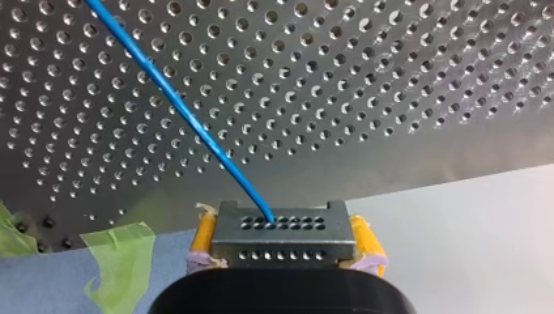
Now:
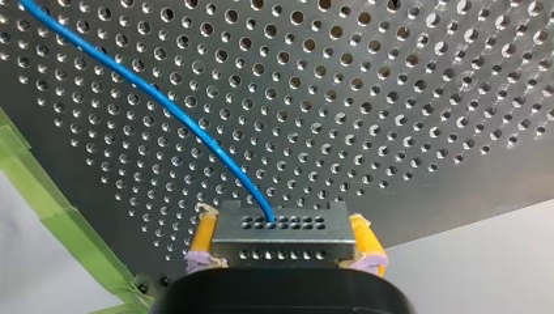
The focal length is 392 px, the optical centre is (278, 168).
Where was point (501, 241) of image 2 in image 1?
[387, 216]
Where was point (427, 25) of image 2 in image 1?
out of view
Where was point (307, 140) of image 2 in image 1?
[220, 95]
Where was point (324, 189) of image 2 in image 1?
[232, 148]
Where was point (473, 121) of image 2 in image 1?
[383, 102]
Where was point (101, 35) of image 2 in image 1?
out of view
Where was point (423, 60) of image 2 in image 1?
[347, 34]
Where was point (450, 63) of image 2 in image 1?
[371, 42]
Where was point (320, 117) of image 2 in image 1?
[237, 73]
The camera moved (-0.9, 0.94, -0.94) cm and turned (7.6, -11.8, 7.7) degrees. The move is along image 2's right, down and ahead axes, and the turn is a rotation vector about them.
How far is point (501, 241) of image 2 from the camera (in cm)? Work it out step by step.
Match in image 1: (387, 216)
Lens distortion: small
With the camera's turn undone = (387, 216) rotated by (-7.6, 11.8, -7.7) degrees = (495, 254)
Parallax in y = 254 − 241 = 13 px
Pixels from centre = 254 − 168 = 86 px
Depth = (focal length × move down − pixels from centre × move ahead) / parallax = (392 × 0.94 − 86 × (-0.94)) / 13 = (368.48 − (-80.84)) / 13 = 449.32 / 13 = 34.6 cm
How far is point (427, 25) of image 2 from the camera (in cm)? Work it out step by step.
Match in image 1: out of view, so can't triangulate
Estimated depth ≈ 26.3 cm
